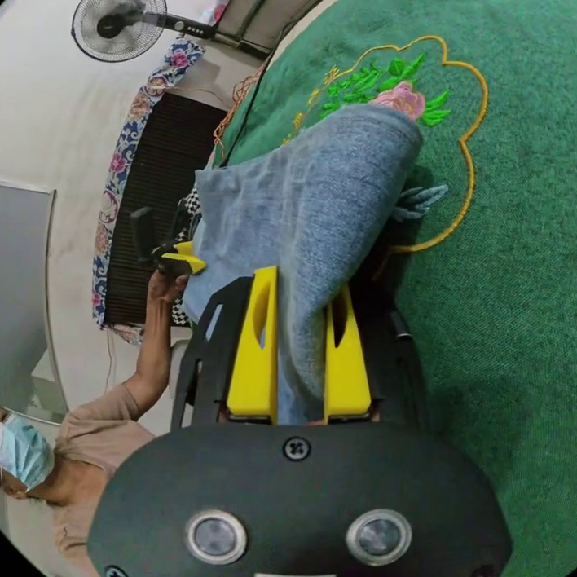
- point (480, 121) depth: 8.5cm
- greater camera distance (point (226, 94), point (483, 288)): point (226, 94)
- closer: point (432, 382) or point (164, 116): point (432, 382)
